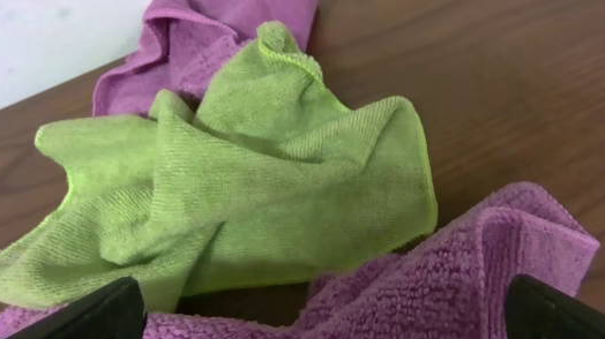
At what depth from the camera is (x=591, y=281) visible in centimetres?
16.1

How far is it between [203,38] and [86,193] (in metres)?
0.128

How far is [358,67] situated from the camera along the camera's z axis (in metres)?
0.264

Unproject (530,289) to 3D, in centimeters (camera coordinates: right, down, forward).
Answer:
(5.2, 2.8, 8.3)

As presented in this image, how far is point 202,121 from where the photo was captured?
187 millimetres

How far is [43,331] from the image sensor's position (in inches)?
2.69

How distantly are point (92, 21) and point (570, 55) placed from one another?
344 mm

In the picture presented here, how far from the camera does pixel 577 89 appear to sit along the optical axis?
0.695ft

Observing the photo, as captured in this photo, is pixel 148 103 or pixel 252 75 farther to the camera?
pixel 148 103

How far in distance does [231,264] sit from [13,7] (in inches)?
9.99

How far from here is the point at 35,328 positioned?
70mm

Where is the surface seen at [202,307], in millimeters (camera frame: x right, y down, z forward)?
(-53, 73, 200)

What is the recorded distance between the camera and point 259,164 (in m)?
0.180

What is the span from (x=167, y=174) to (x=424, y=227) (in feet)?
0.424

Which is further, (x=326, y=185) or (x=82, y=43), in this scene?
(x=82, y=43)

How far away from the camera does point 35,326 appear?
0.231ft

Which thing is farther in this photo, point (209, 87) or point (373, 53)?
point (373, 53)
